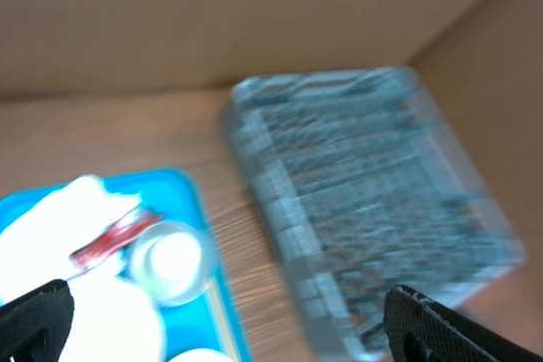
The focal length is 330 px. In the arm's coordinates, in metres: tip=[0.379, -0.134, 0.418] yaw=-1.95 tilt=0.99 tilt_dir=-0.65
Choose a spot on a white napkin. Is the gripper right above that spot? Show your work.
White napkin: pixel (119, 328)
Spot straight below the gripper: (109, 337)
Error right in the picture: about 0.011 m
Error up in the picture: about 0.011 m
Picture right, in the arm's axes = (cos(yaw), sin(yaw)) = (cos(-1.95), sin(-1.95)) = (-0.370, -0.929)
Picture up, in the arm's axes = (-sin(yaw), cos(yaw)) = (0.929, -0.370)
Move = error right * picture right + error up * picture up = 0.011 * (-0.370, -0.929) + 0.011 * (0.929, -0.370) = (0.006, -0.014) m
Target = tip + move = (0.379, -0.134) + (0.006, -0.014) = (0.385, -0.148) m
Distance to move = sqrt(0.006^2 + (-0.014)^2) = 0.015 m
Lined up (within 0.02 m)? 0.015 < 0.02, so yes
